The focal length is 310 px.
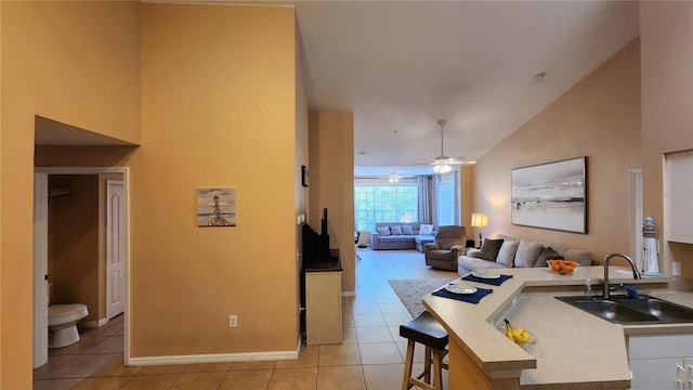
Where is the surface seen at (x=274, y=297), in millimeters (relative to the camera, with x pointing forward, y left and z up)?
(3016, 701, -996)

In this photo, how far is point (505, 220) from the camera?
261 inches

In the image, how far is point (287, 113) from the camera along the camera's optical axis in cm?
305

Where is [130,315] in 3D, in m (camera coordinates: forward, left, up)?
(2.95, 2.05, -1.15)

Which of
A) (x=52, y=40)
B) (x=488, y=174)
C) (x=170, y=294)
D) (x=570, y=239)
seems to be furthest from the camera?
(x=488, y=174)

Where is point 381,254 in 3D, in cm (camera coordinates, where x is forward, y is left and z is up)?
(959, -109, -183)

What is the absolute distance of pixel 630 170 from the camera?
3863mm

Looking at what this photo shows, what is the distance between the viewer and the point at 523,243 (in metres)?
5.42

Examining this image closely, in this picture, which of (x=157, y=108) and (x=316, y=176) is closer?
(x=157, y=108)

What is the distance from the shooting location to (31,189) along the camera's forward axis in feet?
5.90

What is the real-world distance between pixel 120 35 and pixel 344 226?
3.65 m

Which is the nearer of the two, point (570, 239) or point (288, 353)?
point (288, 353)

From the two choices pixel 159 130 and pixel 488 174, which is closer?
pixel 159 130

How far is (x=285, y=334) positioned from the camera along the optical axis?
3018 millimetres

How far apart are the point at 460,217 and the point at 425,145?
2819mm

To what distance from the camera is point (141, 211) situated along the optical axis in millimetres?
2967

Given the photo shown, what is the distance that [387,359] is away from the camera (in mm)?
3006

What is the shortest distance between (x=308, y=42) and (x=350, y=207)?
257cm

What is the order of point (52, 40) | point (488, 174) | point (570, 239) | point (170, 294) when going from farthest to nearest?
point (488, 174), point (570, 239), point (170, 294), point (52, 40)

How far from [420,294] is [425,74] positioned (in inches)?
134

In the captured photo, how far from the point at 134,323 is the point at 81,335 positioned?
1.35 meters

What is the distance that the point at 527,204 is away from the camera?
5.76m

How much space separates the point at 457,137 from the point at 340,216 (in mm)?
3127
